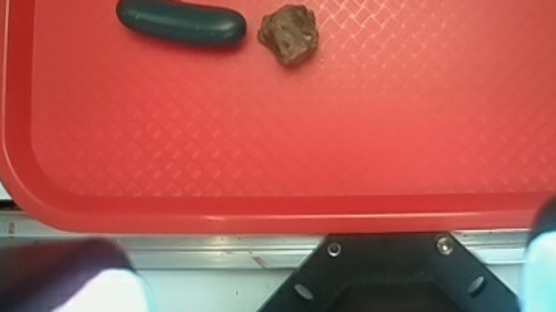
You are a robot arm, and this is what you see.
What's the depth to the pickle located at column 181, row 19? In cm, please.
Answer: About 27.4cm.
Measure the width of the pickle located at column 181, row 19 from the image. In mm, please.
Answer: About 22mm.
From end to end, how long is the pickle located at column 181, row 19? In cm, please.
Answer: About 7.2cm.
